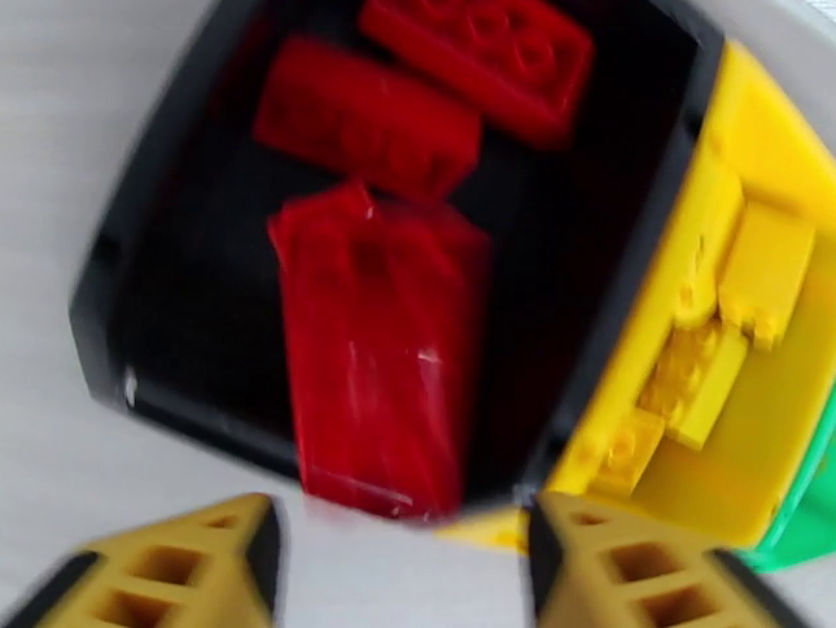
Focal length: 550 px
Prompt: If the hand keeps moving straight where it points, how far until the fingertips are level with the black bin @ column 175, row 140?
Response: 4.1 cm

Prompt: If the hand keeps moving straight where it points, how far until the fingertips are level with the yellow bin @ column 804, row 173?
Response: 8.1 cm

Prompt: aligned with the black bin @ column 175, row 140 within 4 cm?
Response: Nope

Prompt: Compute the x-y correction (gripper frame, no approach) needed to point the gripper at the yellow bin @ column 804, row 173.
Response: 14.2 cm right and 4.7 cm up

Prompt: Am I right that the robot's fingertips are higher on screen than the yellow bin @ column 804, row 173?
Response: Nope

